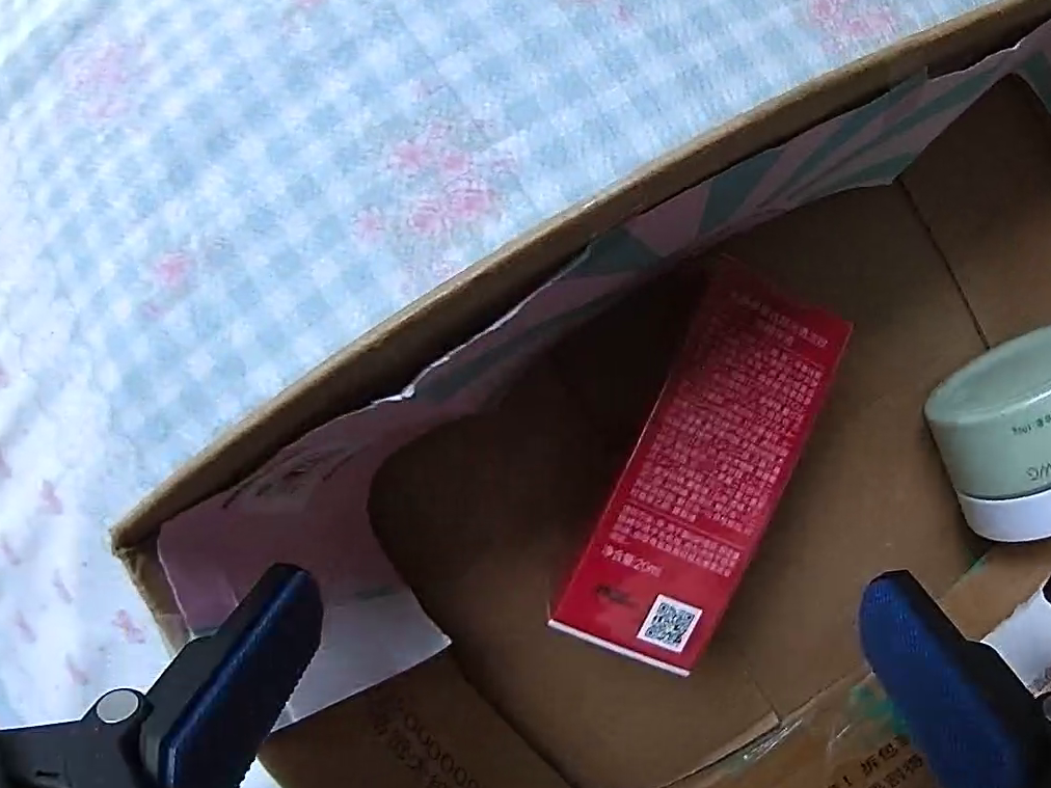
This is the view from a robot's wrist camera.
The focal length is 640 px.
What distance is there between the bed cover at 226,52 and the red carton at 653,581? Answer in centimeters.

22.5 centimeters or so.

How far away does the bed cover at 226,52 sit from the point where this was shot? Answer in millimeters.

That's 179 millimeters.

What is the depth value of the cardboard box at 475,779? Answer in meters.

About 0.148 meters from the camera.

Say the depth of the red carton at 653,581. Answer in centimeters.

It's roughly 15.3 centimeters from the lens.

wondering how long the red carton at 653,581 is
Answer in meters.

Maybe 0.099 meters.

